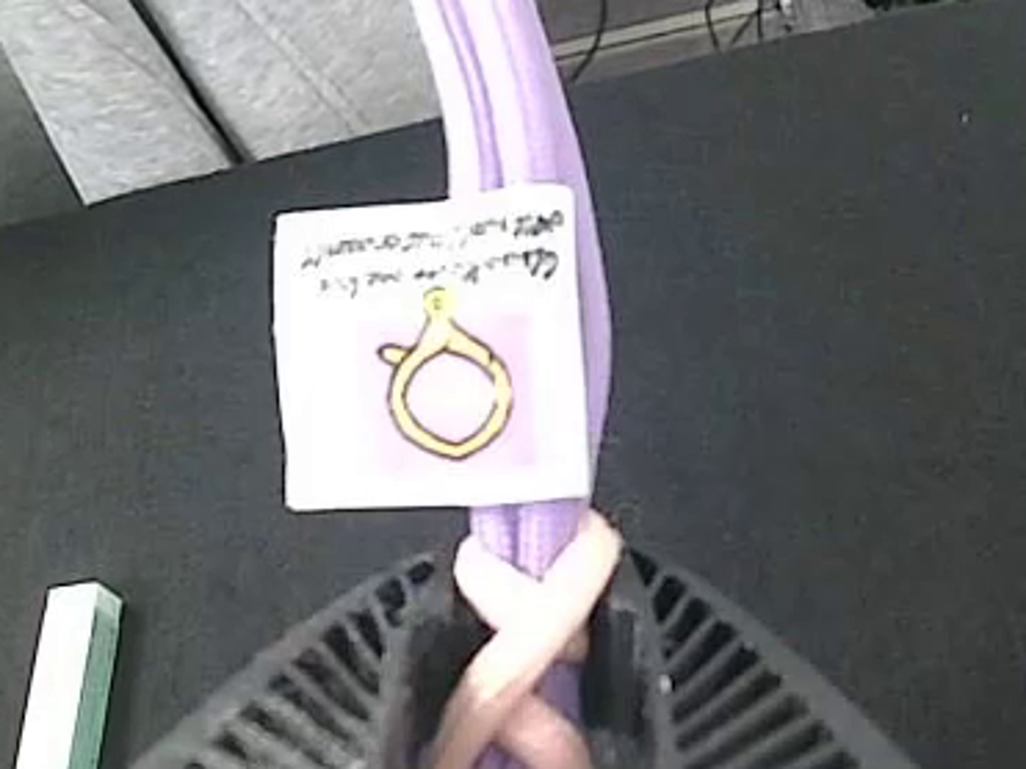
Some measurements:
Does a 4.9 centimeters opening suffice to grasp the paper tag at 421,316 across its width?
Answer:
Yes.
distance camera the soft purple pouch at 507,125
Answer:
Approximately 13.5 centimeters.
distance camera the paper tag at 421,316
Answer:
Approximately 12.3 centimeters.
